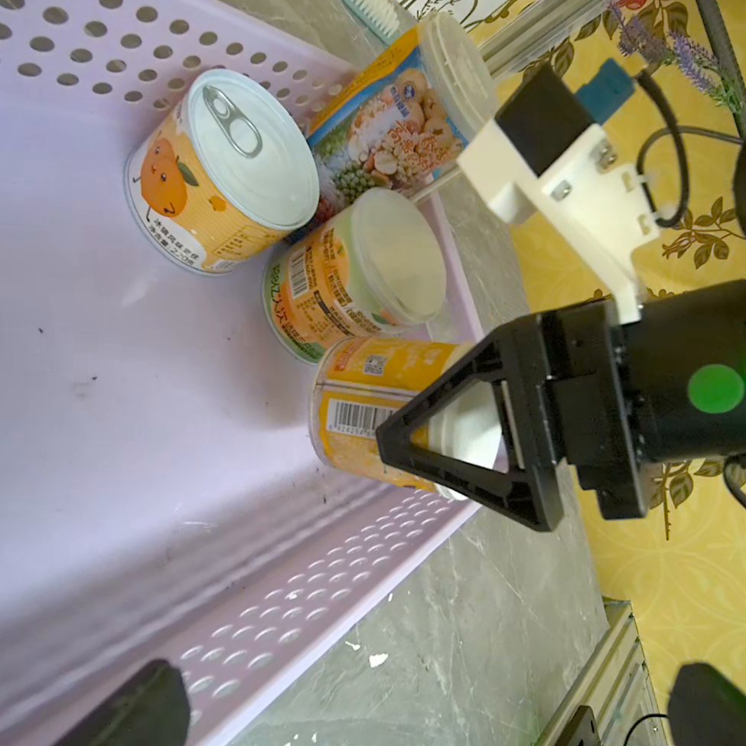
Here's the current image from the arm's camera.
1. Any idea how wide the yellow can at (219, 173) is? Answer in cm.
A gripper closing on the yellow can at (219, 173) needs an opening of about 9.4 centimeters.
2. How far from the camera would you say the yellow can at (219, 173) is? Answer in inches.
In this image, the depth of the yellow can at (219, 173) is roughly 9.2 inches.
